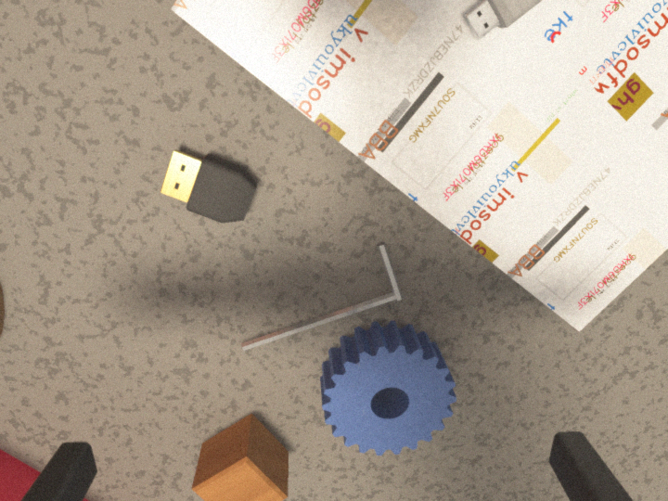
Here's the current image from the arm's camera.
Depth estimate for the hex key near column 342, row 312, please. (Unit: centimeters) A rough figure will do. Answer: 18
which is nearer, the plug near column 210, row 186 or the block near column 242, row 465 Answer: plug
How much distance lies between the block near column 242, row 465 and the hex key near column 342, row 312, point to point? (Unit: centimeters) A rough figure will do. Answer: 6
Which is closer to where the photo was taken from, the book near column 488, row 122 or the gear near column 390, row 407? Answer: book
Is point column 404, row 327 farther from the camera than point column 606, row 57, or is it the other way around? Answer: point column 404, row 327
